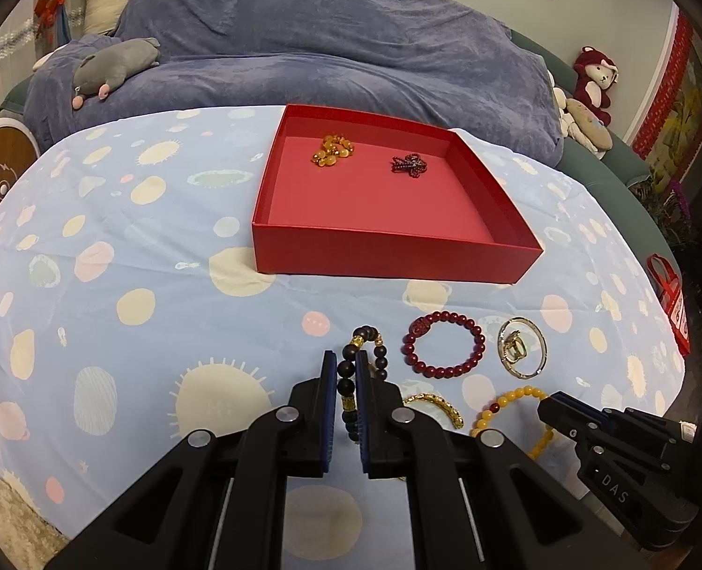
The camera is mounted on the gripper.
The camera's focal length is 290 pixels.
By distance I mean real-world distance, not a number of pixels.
Prompt: Judging from the image, how far is the spot at (518, 325) from the spot at (274, 322)?
Response: about 20.7 cm

Prompt: Please identify which of the spot at (160, 434) and the spot at (274, 322) is nearest the camera.
Response: the spot at (160, 434)

Prompt: Find the distance between the spot at (476, 211) and the camera.
Response: about 31.8 cm

Prompt: The spot at (162, 215) is less than 41 cm from camera, true? Reply YES or NO.
Response: YES

Prompt: In three-dimensional space, how far apart are the spot at (476, 211) and the spot at (160, 434)?
Response: about 37.3 cm

Prompt: From the camera, how far is the spot at (407, 131)?
Response: about 35.6 cm

Prompt: What depth would a depth sensor at the camera report for the spot at (518, 325)?
Response: about 22.8 cm

Prompt: Find the distance between the spot at (418, 48) and the camera.
Response: about 93.1 cm

